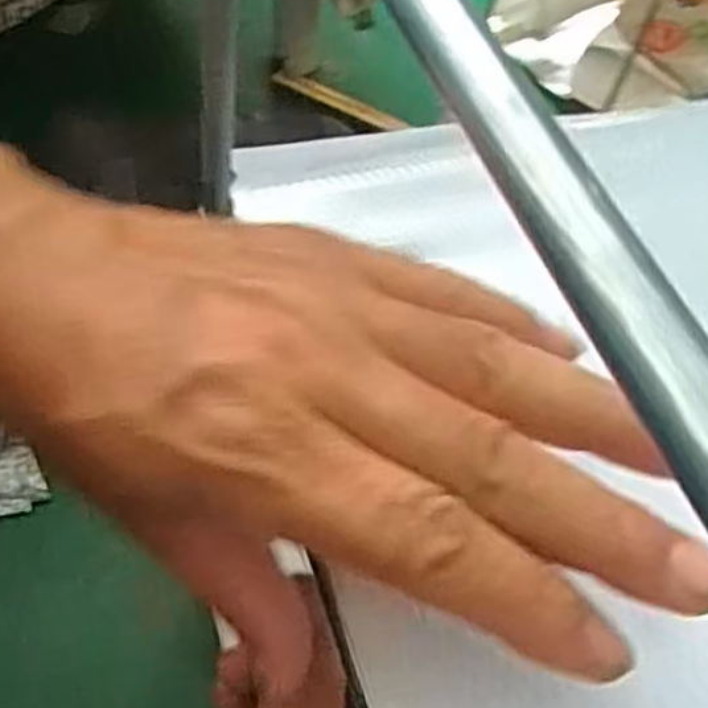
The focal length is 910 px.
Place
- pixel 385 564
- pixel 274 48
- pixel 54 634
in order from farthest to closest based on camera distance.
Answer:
pixel 274 48 > pixel 54 634 > pixel 385 564

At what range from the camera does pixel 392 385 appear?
0.207 m

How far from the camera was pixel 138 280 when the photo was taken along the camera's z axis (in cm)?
21.3

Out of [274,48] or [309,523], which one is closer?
[309,523]

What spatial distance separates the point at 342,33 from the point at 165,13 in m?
0.215

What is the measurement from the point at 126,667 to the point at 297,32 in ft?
1.982

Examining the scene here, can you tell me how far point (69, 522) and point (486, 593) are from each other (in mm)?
501

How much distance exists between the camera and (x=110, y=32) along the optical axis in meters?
0.966

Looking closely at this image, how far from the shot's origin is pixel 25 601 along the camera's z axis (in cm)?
60.1

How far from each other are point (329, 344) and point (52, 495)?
489 mm

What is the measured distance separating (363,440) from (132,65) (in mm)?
920

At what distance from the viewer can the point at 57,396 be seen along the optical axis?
0.205m

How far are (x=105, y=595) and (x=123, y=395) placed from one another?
0.457 m

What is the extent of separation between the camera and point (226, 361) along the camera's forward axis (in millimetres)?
199

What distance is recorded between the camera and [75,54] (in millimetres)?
981

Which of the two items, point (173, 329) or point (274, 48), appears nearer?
point (173, 329)

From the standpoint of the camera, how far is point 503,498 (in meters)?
0.199

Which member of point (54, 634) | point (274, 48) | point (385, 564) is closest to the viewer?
point (385, 564)

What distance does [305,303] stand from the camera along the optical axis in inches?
8.44

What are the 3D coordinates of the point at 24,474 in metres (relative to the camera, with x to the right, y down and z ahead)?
(-0.240, 0.088, 0.646)

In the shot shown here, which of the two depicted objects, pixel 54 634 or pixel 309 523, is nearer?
pixel 309 523

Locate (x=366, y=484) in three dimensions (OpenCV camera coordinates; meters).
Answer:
(0.002, 0.027, 0.195)

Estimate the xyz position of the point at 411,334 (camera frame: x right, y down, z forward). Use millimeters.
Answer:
(13, -5, 217)
